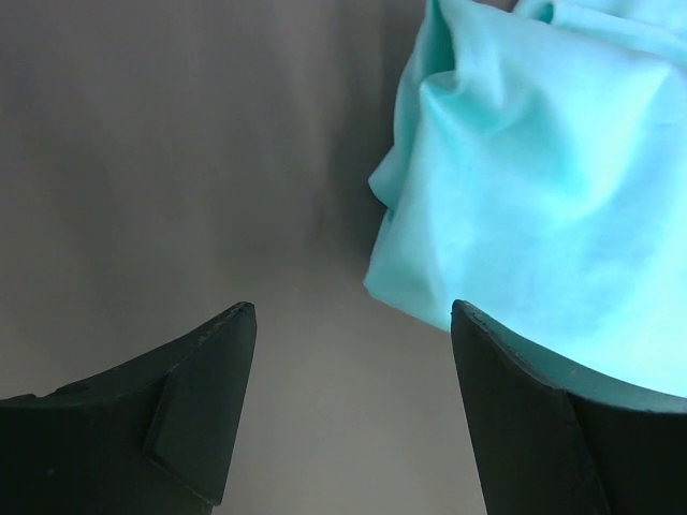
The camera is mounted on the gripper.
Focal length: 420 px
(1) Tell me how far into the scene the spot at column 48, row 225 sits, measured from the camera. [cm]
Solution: I'd estimate 16.0 centimetres.
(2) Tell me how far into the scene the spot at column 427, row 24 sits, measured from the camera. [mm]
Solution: About 146 millimetres from the camera.
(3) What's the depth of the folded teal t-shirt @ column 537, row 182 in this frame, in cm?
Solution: Around 16.3 centimetres.
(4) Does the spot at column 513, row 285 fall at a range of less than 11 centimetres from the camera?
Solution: No
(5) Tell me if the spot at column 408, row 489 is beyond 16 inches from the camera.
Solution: No
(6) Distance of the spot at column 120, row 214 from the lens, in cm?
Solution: 16.6 centimetres, roughly.
